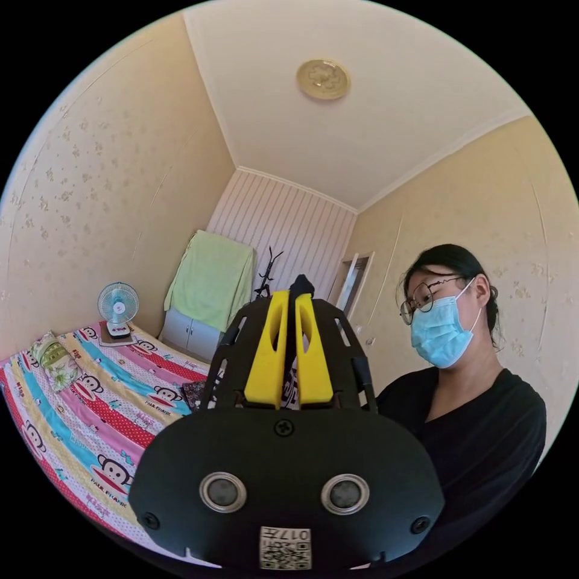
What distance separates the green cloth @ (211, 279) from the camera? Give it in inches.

77.3 in

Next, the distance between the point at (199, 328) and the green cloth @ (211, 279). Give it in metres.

0.633 m

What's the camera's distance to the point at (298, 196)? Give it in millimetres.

2287 mm

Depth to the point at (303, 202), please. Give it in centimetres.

230.0 cm

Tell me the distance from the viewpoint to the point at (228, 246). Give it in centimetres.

203.6 cm

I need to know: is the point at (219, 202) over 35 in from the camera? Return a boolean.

true

